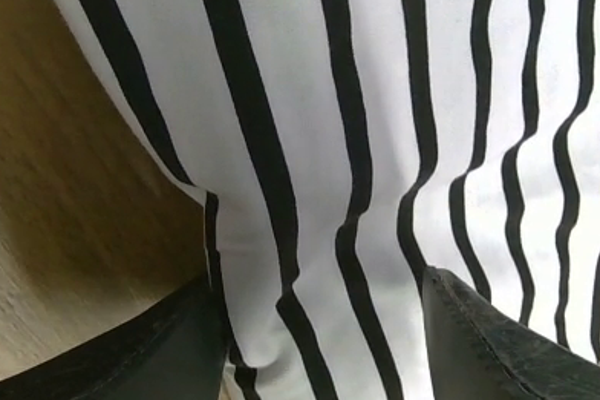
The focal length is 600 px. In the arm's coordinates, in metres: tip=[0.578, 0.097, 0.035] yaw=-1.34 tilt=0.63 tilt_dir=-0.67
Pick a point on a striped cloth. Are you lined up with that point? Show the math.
Striped cloth: at (407, 54)
Where the gripper would land, going straight down: (325, 280)
Gap right in the image ≈ 0.020 m
Gap up in the image ≈ 0.054 m
Image right, in the arm's axes = (cos(yaw), sin(yaw)) = (cos(-1.34), sin(-1.34)) = (0.229, -0.973)
Image up, in the arm's axes = (-sin(yaw), cos(yaw)) = (0.973, 0.229)
Move = gap right × image right + gap up × image up = 0.020 × (0.229, -0.973) + 0.054 × (0.973, 0.229) = (0.057, -0.007) m
Target = tip + move = (0.578, 0.097) + (0.057, -0.007) = (0.635, 0.090) m
Length of the move = √(0.057² + (-0.007)²) = 0.057 m
Lined up (within 0.02 m)? 0.057 ≥ 0.02, so no
